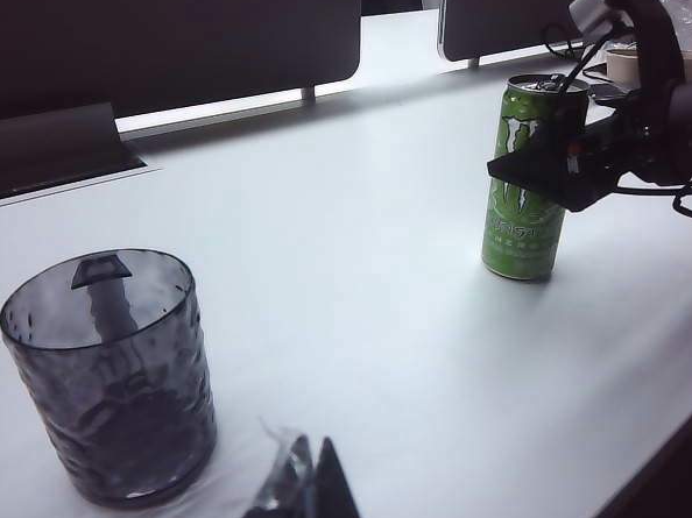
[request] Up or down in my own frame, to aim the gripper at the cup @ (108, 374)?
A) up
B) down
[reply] B
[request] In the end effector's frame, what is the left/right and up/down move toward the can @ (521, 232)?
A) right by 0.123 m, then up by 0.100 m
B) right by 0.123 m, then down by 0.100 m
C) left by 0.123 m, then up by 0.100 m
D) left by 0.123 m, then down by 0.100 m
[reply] B
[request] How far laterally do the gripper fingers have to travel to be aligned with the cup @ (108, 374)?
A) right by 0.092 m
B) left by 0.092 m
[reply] B
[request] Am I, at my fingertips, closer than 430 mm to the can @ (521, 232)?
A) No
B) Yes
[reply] B
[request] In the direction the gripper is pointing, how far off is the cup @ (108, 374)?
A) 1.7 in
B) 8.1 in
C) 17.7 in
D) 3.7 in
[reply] D
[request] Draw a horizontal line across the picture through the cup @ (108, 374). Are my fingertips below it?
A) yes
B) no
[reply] A
